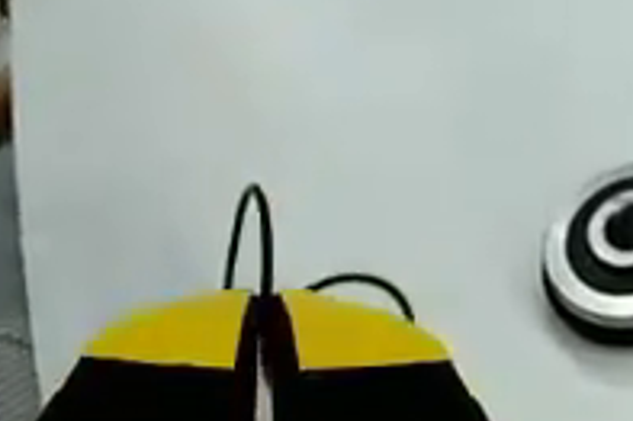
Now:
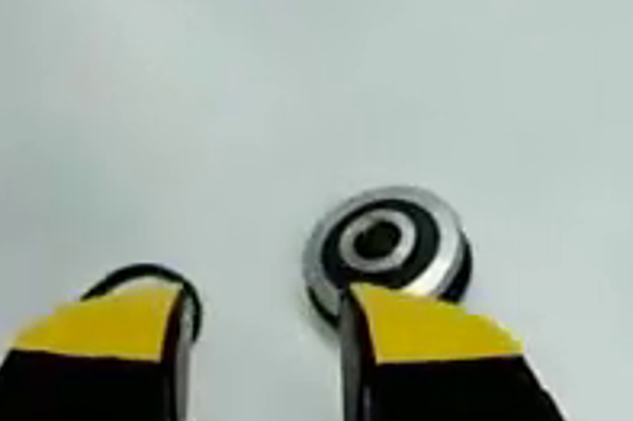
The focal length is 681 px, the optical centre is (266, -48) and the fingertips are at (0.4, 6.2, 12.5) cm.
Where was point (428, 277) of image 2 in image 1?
out of view
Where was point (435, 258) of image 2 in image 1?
out of view
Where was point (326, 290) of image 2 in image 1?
[570, 284]
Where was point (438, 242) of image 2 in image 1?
out of view
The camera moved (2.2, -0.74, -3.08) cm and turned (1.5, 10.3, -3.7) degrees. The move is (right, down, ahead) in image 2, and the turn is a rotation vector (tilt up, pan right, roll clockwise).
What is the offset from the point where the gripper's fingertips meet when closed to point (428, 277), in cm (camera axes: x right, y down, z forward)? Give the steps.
In image 1: out of view, so can't triangulate
Estimated depth ~ 14.9 cm
Right of the camera ~ 3.9 cm
Down from the camera ~ 7.9 cm
Offset = (right, down, depth) - fingertips = (3.9, 7.9, 14.9) - (0.4, 6.2, 12.5) = (3.5, 1.7, 2.4) cm
Between the fingers? no
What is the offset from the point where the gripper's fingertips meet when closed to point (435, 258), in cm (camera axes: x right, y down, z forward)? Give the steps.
In image 1: out of view, so can't triangulate
Estimated depth ~ 15.2 cm
Right of the camera ~ 4.1 cm
Down from the camera ~ 7.5 cm
Offset = (right, down, depth) - fingertips = (4.1, 7.5, 15.2) - (0.4, 6.2, 12.5) = (3.7, 1.3, 2.7) cm
Between the fingers? no
